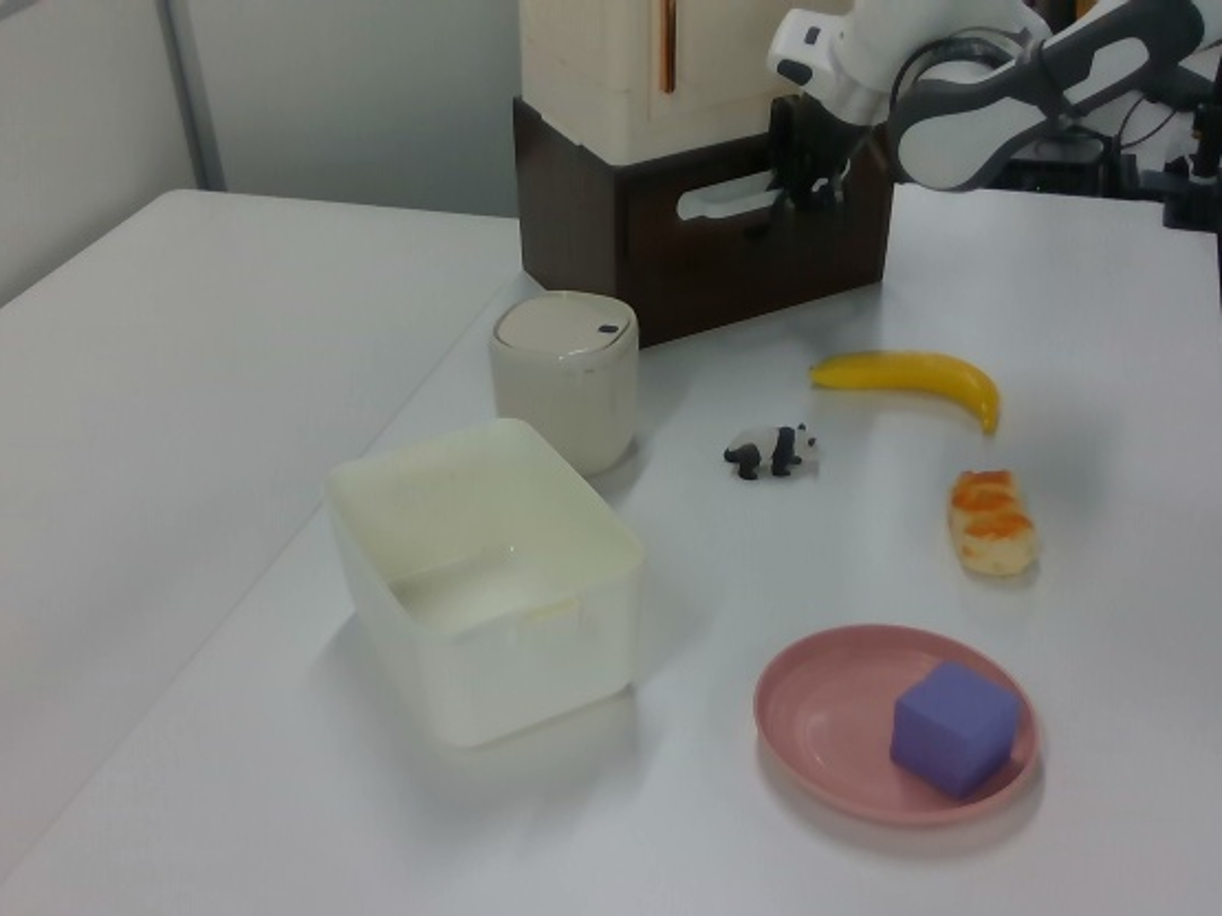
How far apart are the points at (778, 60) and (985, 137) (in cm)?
22.8
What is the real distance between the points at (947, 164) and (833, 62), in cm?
17.0
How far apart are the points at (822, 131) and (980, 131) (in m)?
0.215
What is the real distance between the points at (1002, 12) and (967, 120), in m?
0.112
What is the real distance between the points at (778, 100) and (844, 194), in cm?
12.0
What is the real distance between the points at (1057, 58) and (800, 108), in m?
0.303
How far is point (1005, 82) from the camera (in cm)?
103.8
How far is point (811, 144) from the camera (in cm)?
127.9
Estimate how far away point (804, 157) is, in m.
1.315
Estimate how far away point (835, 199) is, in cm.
131.2
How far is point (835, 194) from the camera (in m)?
1.312
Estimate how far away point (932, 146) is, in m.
1.092
